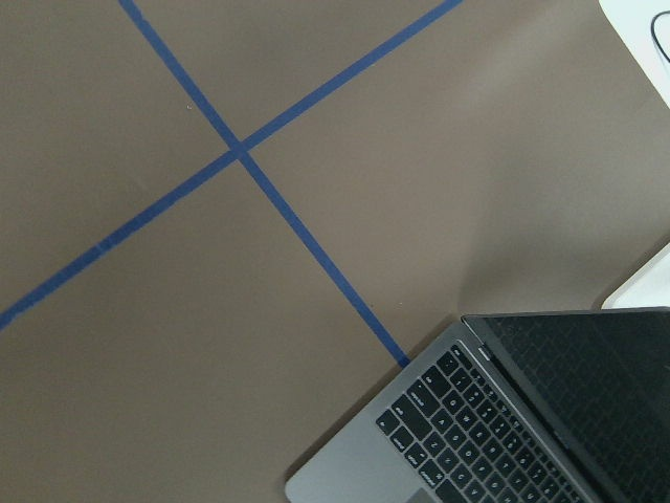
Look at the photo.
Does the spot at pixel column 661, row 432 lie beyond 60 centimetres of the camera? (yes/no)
no
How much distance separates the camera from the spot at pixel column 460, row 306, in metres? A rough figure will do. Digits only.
0.45
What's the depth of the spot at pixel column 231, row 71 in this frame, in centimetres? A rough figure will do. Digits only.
42
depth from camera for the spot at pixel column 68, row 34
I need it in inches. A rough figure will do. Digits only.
16
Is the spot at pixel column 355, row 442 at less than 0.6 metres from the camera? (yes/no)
yes
